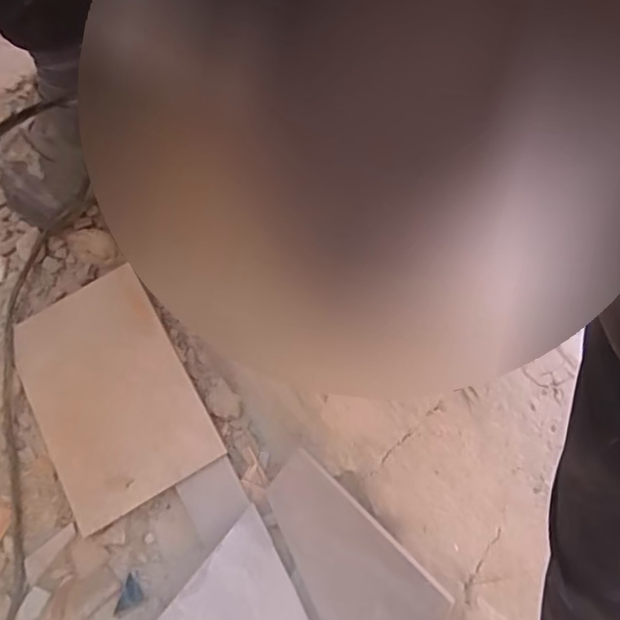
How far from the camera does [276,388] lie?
20.89 inches

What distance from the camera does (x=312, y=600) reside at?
0.47 m

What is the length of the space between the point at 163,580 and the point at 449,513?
0.26 metres

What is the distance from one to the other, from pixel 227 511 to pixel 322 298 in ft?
0.70

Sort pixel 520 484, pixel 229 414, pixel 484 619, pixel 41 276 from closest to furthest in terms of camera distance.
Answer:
pixel 484 619 < pixel 520 484 < pixel 229 414 < pixel 41 276

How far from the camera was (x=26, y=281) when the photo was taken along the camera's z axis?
1.965 feet

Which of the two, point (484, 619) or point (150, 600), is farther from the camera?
point (150, 600)

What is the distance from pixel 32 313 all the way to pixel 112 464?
19.1cm

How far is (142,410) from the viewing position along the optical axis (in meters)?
0.53

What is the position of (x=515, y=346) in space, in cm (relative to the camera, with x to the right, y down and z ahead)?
(19.7, 3.5, 53.0)

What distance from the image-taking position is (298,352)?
0.52 meters

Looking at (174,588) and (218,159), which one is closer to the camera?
(174,588)

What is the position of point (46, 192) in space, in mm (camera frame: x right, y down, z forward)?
(-282, -125, 593)

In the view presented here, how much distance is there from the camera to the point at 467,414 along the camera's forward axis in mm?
507

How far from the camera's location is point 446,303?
0.54m

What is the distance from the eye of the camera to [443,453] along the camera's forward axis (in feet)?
1.61

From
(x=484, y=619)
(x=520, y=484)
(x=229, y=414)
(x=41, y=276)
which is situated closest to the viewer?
(x=484, y=619)

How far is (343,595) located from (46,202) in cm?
48.6

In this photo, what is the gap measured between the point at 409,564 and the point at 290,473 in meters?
0.12

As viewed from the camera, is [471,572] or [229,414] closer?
[471,572]

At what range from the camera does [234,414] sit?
0.54m

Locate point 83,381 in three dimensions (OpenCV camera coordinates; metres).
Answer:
(-0.222, 0.070, 0.549)
